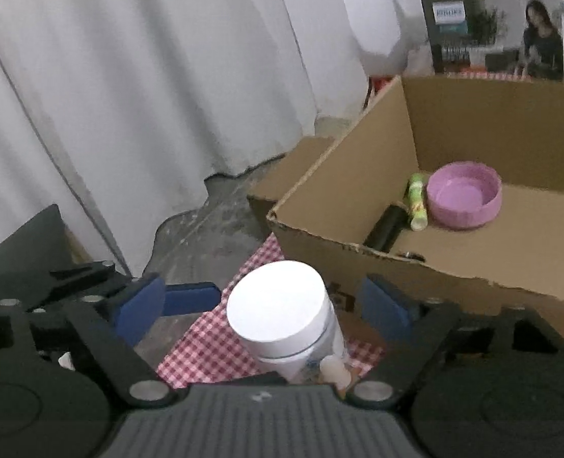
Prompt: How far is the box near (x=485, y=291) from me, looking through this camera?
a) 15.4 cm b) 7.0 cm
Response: a)

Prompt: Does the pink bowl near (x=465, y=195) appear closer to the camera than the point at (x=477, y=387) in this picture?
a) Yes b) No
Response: b)

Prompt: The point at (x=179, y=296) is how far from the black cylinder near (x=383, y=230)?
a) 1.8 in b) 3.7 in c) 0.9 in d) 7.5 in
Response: d)

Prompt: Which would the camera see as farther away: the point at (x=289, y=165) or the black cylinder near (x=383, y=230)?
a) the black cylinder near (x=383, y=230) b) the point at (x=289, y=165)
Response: b)

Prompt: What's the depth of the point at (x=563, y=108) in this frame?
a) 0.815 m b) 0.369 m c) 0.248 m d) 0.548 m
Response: c)

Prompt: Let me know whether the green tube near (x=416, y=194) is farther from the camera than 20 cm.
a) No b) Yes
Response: b)

